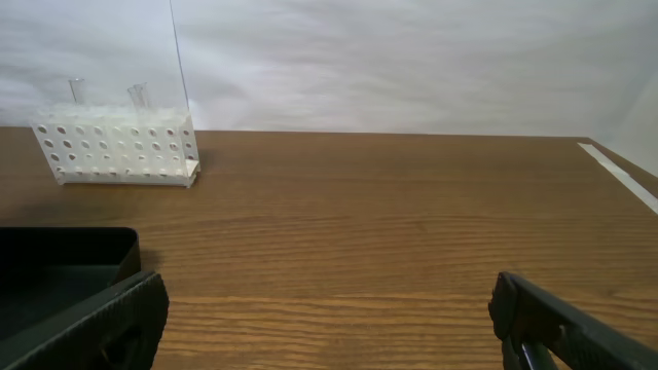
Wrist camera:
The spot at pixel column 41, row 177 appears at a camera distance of 18 in.
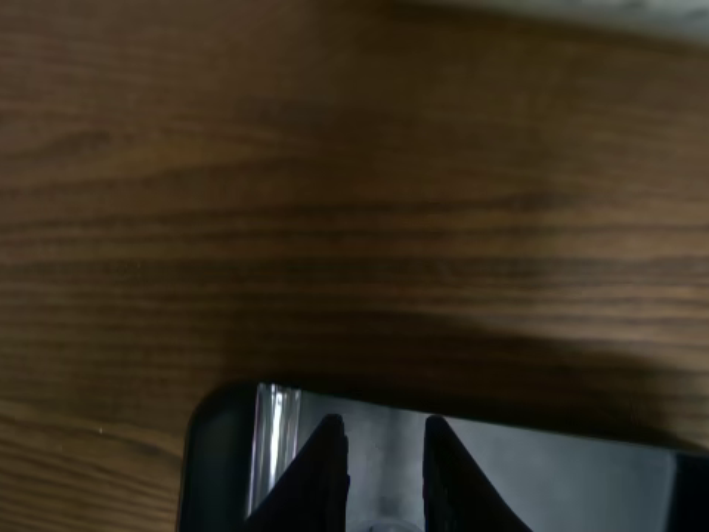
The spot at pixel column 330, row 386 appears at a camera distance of 8 in.
